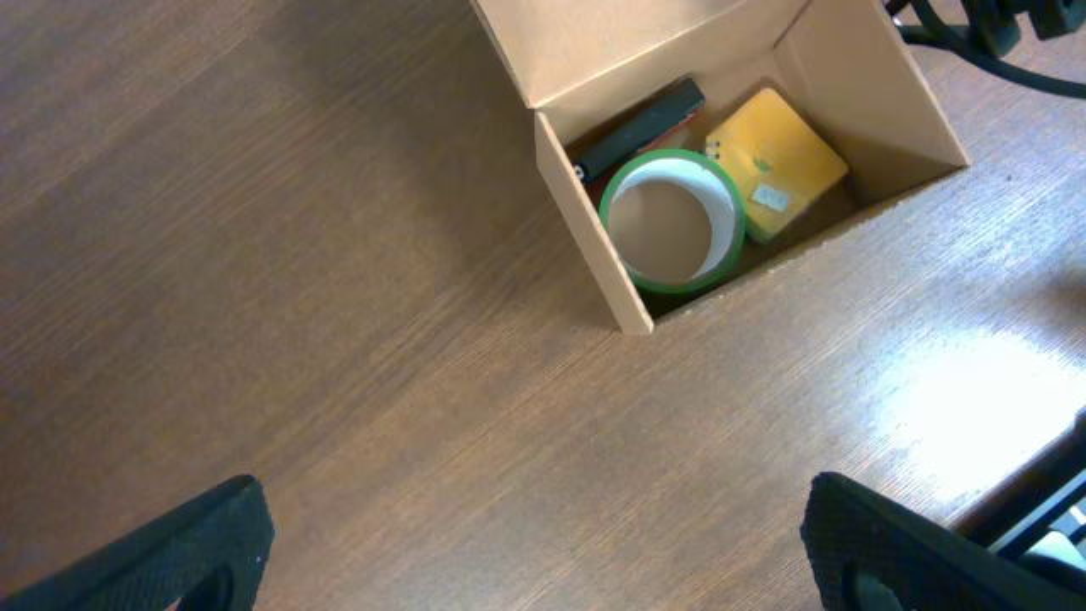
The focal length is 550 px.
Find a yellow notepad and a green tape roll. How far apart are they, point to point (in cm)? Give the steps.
Yellow notepad: at (783, 167), depth ≈ 35.8 cm
Green tape roll: at (676, 167), depth ≈ 35.1 cm
Gap in the image plane ≈ 7.2 cm
Depth gap = 35.8 - 35.1 = 0.7 cm
Straight-line distance = √(gap in the image plane² + depth gap²) = √(7.2² + 0.7²) = 7.2 cm
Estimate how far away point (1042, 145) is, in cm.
38.5
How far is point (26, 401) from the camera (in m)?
0.390
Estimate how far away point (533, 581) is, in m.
0.379
